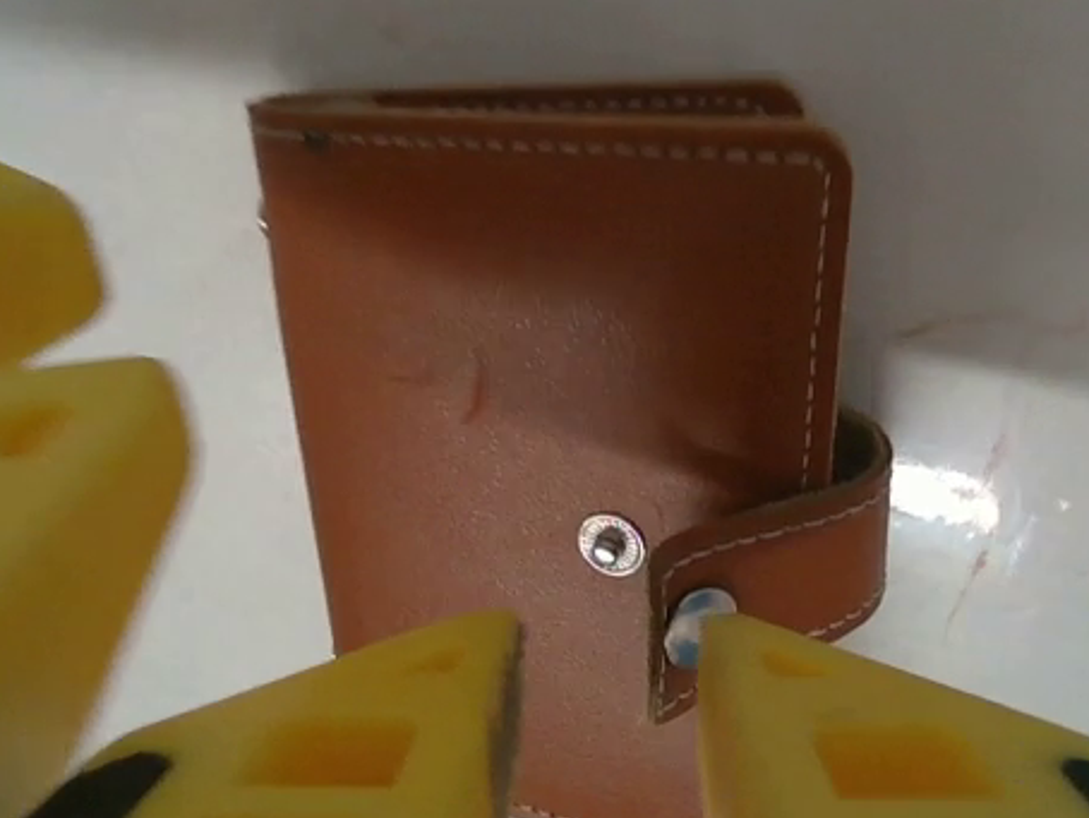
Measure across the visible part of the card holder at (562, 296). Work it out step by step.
Real size ≈ 8.1 cm
Edge pixels: (312, 507), (878, 427)
Size in the image = sqrt((878 - 312)^2 + (507 - 427)^2) = 572 px
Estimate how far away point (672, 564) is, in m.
0.102
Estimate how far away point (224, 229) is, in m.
0.146
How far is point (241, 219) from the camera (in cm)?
14.5
